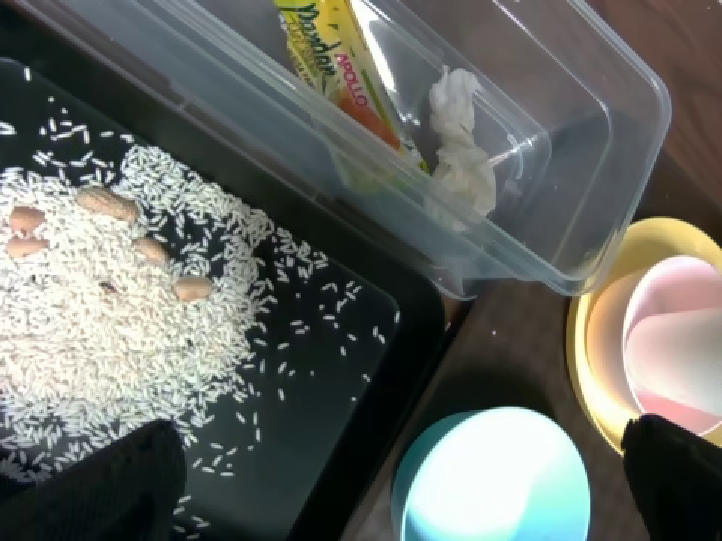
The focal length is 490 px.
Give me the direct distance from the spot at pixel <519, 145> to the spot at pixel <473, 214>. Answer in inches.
6.0 inches.
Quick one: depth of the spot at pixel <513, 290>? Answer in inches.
12.8 inches.
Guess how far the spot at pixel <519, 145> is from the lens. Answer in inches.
13.0 inches.
